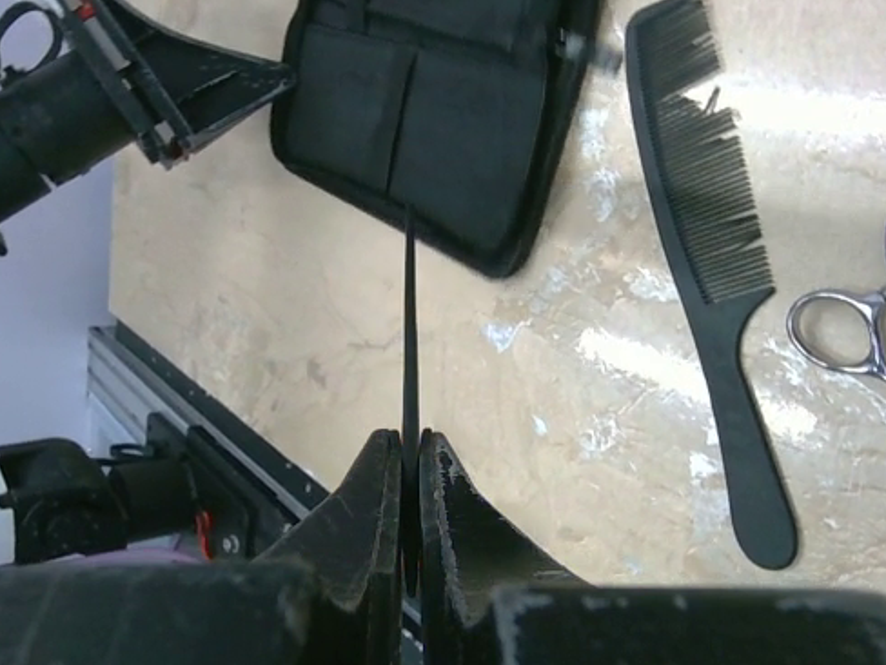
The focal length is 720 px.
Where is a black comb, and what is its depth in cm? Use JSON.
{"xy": [689, 144], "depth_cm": 25.7}
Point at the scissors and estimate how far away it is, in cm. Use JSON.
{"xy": [870, 366], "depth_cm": 21.8}
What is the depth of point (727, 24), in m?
0.244
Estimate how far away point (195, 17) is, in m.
0.555
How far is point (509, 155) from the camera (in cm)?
31.0
